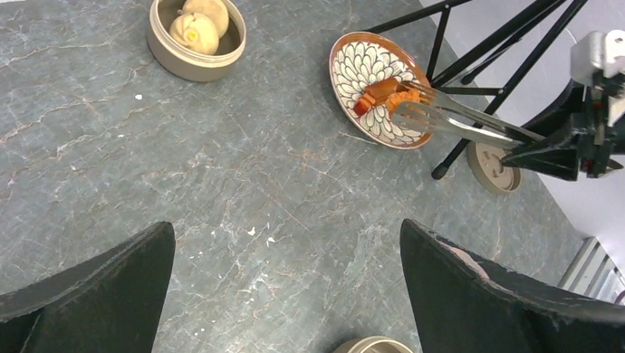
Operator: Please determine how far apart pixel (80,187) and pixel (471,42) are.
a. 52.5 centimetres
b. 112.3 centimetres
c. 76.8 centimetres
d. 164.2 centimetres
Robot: c.
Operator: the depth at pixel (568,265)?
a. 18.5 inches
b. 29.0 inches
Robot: b.
